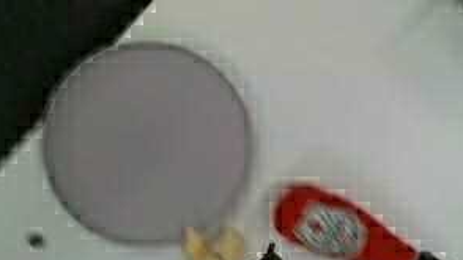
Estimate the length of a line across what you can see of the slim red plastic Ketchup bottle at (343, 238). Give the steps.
Actual span ≈ 6.3 cm
Edges: (336, 257), (356, 207)
Apparent span = √((356 − 336)² + (257 − 207)²) = 54 px
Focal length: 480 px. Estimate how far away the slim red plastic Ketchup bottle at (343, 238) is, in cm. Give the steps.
Distance = focal length × actual span ÷ apparent span = 480 × 6.3 ÷ 54 = 56.0 cm
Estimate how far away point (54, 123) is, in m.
0.556
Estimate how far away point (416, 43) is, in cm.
59.8
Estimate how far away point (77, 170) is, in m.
0.565
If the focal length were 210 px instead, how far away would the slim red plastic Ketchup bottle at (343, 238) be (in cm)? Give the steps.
Distance = focal length × actual span ÷ apparent span = 210 × 6.3 ÷ 54 = 24.5 cm
